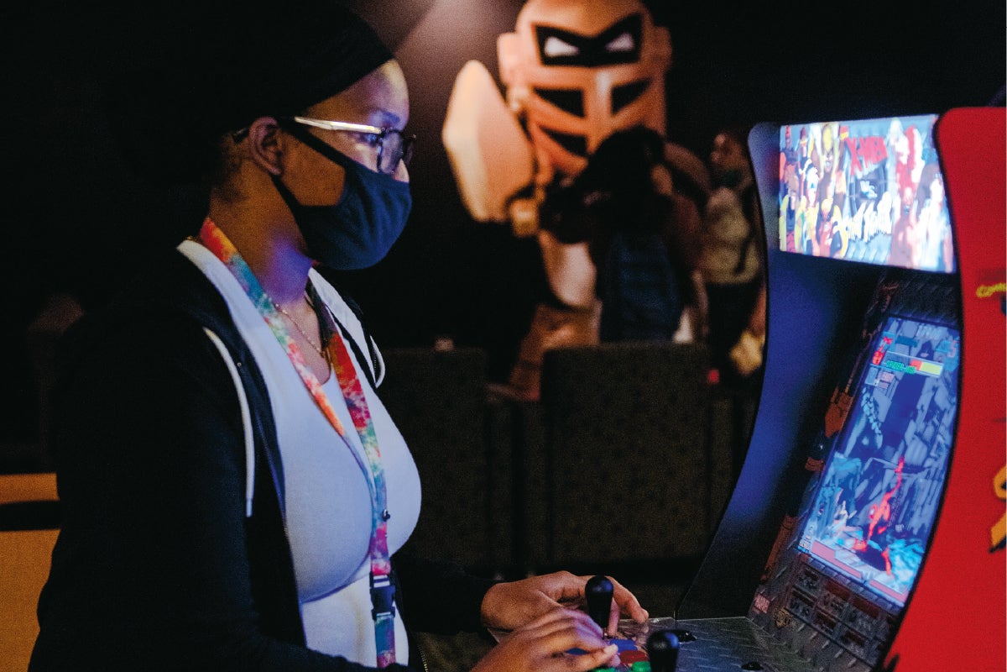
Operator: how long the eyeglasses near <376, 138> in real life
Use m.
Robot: 0.13
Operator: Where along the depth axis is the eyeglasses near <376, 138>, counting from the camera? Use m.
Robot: 1.56
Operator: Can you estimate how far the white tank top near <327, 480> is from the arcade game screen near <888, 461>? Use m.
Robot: 0.59
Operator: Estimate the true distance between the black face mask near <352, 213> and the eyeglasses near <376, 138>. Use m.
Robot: 0.08
